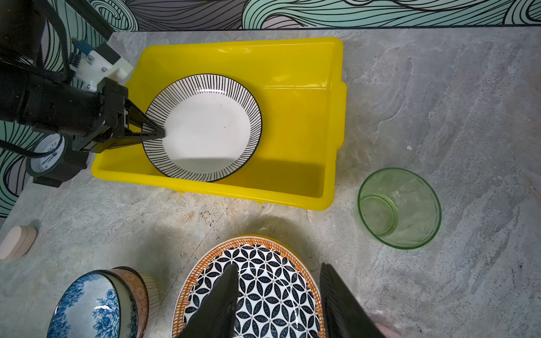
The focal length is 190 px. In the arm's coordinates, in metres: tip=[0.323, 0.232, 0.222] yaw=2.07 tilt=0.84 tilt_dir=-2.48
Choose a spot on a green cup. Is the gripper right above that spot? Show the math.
Green cup: pixel (399, 208)
Going straight down, the gripper lands at: (301, 253)
Error right in the image ~ 0.144 m
Error up in the image ~ 0.058 m
Image right, in the arm's axes = (cos(yaw), sin(yaw)) = (cos(2.07), sin(2.07)) = (-0.479, 0.878)
Image up, in the arm's axes = (-sin(yaw), cos(yaw)) = (-0.878, -0.479)
Move = error right * image right + error up * image up = 0.144 * (-0.479, 0.878) + 0.058 * (-0.878, -0.479) = (-0.120, 0.099) m
New position = tip + move = (0.323, 0.232) + (-0.120, 0.099) = (0.203, 0.331) m
Length of the move = sqrt((-0.120)**2 + 0.099**2) = 0.156 m
Lined up (within 0.02 m)? 0.156 >= 0.02, so no
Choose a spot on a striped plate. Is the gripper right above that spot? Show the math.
Striped plate: pixel (205, 129)
Going straight down, the gripper lands at: (301, 253)
Error right in the image ~ -0.176 m
Error up in the image ~ 0.211 m
Image right, in the arm's axes = (cos(yaw), sin(yaw)) = (cos(2.07), sin(2.07)) = (-0.479, 0.878)
Image up, in the arm's axes = (-sin(yaw), cos(yaw)) = (-0.878, -0.479)
Move = error right * image right + error up * image up = -0.176 * (-0.479, 0.878) + 0.211 * (-0.878, -0.479) = (-0.101, -0.256) m
New position = tip + move = (0.323, 0.232) + (-0.101, -0.256) = (0.222, -0.024) m
Length of the move = sqrt((-0.101)**2 + (-0.256)**2) = 0.275 m
Lined up (within 0.02 m)? 0.275 >= 0.02, so no
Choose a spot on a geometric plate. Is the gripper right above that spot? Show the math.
Geometric plate: pixel (257, 286)
Going straight down, the gripper lands at: (301, 253)
Error right in the image ~ -0.066 m
Error up in the image ~ -0.042 m
Image right, in the arm's axes = (cos(yaw), sin(yaw)) = (cos(2.07), sin(2.07)) = (-0.479, 0.878)
Image up, in the arm's axes = (-sin(yaw), cos(yaw)) = (-0.878, -0.479)
Move = error right * image right + error up * image up = -0.066 * (-0.479, 0.878) + (-0.042) * (-0.878, -0.479) = (0.068, -0.038) m
New position = tip + move = (0.323, 0.232) + (0.068, -0.038) = (0.391, 0.194) m
Length of the move = sqrt(0.068**2 + (-0.038)**2) = 0.078 m
Lined up (within 0.02 m)? 0.078 >= 0.02, so no
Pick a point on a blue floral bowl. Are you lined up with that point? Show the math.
Blue floral bowl: pixel (87, 310)
Going straight down, the gripper lands at: (301, 253)
Error right in the image ~ -0.295 m
Error up in the image ~ -0.066 m
Image right, in the arm's axes = (cos(yaw), sin(yaw)) = (cos(2.07), sin(2.07)) = (-0.479, 0.878)
Image up, in the arm's axes = (-sin(yaw), cos(yaw)) = (-0.878, -0.479)
Move = error right * image right + error up * image up = -0.295 * (-0.479, 0.878) + (-0.066) * (-0.878, -0.479) = (0.199, -0.227) m
New position = tip + move = (0.323, 0.232) + (0.199, -0.227) = (0.522, 0.005) m
Length of the move = sqrt(0.199**2 + (-0.227)**2) = 0.302 m
Lined up (within 0.02 m)? 0.302 >= 0.02, so no
